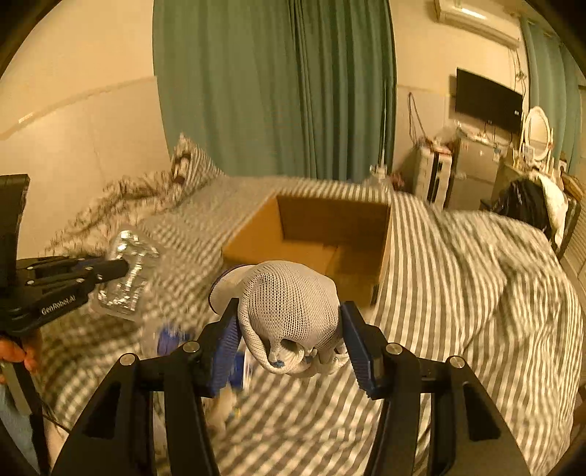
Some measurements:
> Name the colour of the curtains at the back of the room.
The curtains are green.
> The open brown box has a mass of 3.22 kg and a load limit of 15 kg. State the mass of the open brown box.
The open brown box has a mass of 3.22 kg.
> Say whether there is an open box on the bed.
Yes, there is.
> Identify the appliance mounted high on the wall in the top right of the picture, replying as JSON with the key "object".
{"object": "air conditioner"}
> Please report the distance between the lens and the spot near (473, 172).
approximately 129.2 cm
